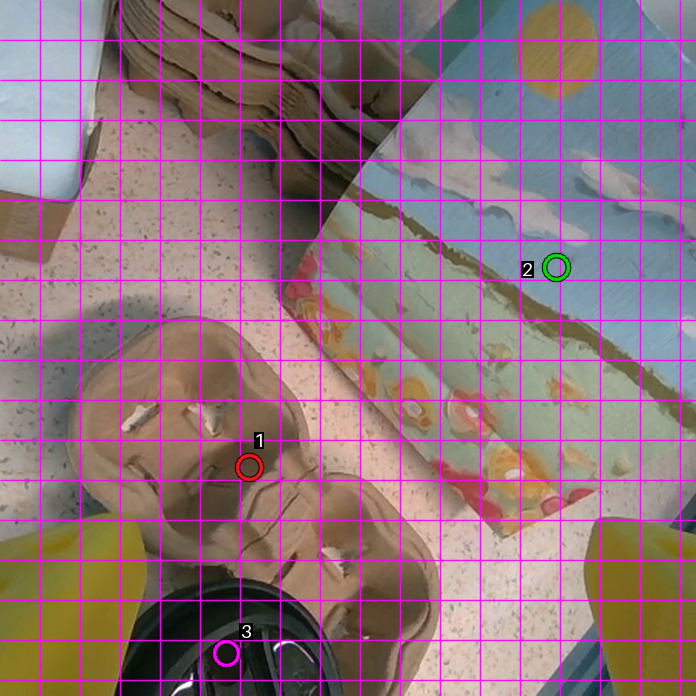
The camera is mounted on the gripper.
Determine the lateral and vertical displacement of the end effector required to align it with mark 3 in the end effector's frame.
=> 44 mm to the left and 109 mm down
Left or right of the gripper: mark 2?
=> right
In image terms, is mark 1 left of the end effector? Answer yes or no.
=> yes
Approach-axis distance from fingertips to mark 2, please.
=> approx. 191 mm
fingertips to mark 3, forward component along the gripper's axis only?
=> approx. 55 mm
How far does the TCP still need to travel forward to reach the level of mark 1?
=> approx. 177 mm
